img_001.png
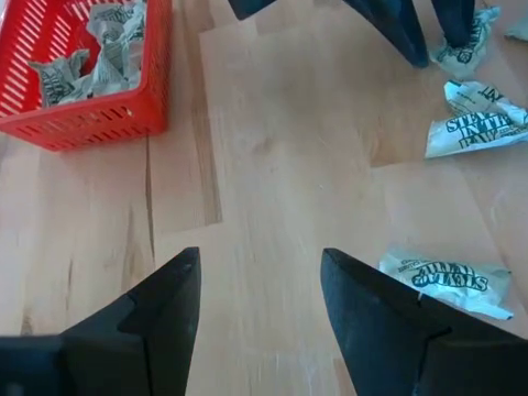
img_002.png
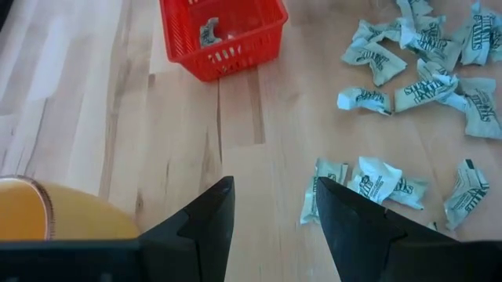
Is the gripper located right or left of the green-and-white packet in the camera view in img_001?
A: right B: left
B
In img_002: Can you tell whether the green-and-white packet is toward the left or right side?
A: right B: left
A
